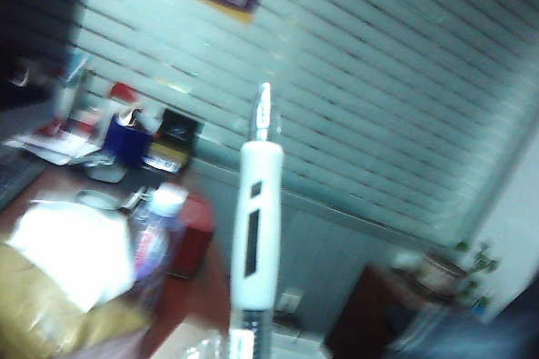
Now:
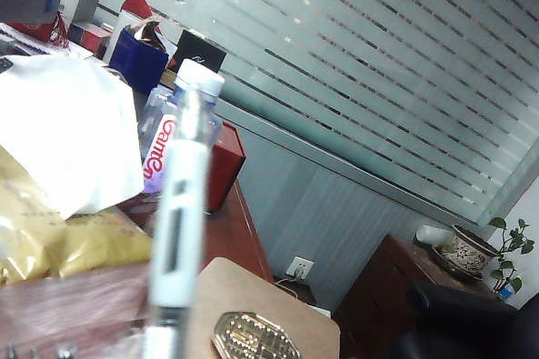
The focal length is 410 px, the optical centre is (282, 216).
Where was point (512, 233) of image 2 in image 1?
[477, 254]
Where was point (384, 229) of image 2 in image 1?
[364, 260]
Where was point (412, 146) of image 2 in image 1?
[381, 185]
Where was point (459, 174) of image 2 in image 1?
[426, 205]
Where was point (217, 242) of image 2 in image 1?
[195, 299]
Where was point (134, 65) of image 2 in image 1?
[123, 147]
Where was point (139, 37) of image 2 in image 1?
[126, 124]
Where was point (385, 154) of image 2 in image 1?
[357, 195]
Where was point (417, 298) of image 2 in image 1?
[390, 324]
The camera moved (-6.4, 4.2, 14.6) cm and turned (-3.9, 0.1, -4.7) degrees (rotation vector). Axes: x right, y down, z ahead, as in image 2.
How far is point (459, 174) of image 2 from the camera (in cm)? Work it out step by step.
Match in image 1: (426, 205)
Lens distortion: small
Corrected for the turn = (426, 205) rotated by (3.9, -0.1, 4.7) degrees = (427, 189)
Parallax in x = 427 - 459 = -32 px
Pixels from centre = 427 - 282 = 145 px
Depth = (focal length · move right - pixels from centre · move ahead) / parallax = (410 · (-6.4) - 145 · 14.6) / (-32) = (-2624 - 2117) / (-32) = -4741 / (-32) = 148.2 cm
